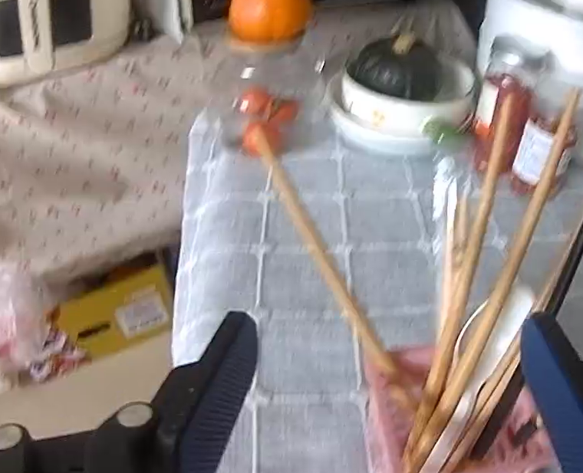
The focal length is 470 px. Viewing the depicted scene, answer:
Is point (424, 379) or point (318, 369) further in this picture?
point (318, 369)

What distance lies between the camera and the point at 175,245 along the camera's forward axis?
68.3 cm

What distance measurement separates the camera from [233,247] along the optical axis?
0.407 metres

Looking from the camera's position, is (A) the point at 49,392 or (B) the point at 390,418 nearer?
(B) the point at 390,418

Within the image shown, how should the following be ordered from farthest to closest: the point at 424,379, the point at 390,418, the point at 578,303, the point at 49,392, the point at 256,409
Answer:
1. the point at 49,392
2. the point at 578,303
3. the point at 256,409
4. the point at 424,379
5. the point at 390,418

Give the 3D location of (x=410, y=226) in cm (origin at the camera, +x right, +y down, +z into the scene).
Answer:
(10.8, -0.9, 42.1)

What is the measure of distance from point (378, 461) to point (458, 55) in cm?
66.5

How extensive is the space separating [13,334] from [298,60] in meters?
0.457

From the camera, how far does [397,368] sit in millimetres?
216

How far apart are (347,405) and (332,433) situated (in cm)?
2.4

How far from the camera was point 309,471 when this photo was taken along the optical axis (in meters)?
0.269

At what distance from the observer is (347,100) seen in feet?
1.608

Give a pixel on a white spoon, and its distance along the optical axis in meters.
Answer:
[501, 332], 0.200 meters

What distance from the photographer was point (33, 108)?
0.491 metres

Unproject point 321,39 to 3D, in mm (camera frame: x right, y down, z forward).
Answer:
(35, -273, 616)

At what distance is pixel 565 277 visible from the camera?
0.576 ft

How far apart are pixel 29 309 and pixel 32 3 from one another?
1.113 ft

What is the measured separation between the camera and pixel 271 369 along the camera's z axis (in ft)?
1.062
